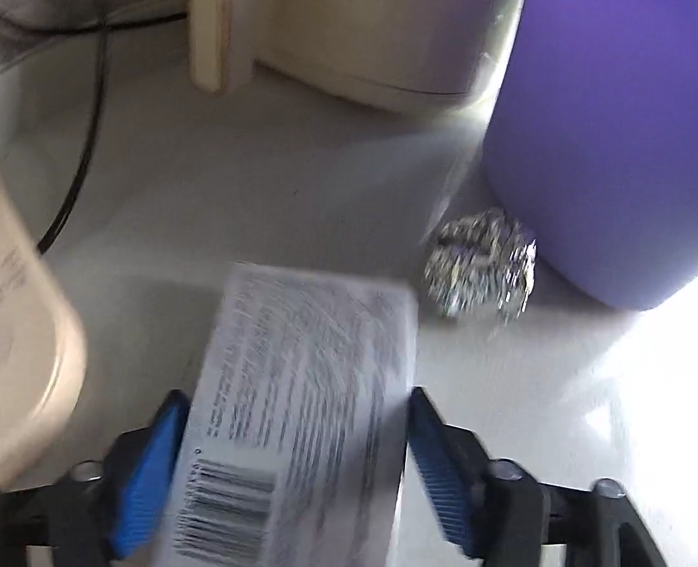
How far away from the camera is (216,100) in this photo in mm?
206

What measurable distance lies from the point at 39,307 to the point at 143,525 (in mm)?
76

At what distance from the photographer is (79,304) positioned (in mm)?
122

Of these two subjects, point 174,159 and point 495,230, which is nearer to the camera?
point 495,230

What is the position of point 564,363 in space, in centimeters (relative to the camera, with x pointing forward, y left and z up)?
(14.5, -9.3, -3.2)

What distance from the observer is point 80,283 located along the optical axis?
127mm

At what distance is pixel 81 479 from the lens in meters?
0.06

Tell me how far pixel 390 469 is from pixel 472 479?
29mm

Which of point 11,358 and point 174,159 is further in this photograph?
point 174,159

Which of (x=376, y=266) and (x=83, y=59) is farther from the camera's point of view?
(x=83, y=59)

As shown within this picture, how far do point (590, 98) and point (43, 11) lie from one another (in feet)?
1.00

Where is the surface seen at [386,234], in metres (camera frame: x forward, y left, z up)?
(0.165, -0.016, 0.021)

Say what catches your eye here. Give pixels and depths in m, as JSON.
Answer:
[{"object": "crumpled foil ball", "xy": [482, 264], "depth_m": 0.131}, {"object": "flat white printed box", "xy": [295, 435], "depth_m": 0.097}]

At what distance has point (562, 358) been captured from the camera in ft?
0.48

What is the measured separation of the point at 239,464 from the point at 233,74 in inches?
6.79

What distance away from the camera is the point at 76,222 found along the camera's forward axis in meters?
0.14

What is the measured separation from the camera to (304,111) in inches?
8.19

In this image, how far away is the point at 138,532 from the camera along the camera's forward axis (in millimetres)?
62
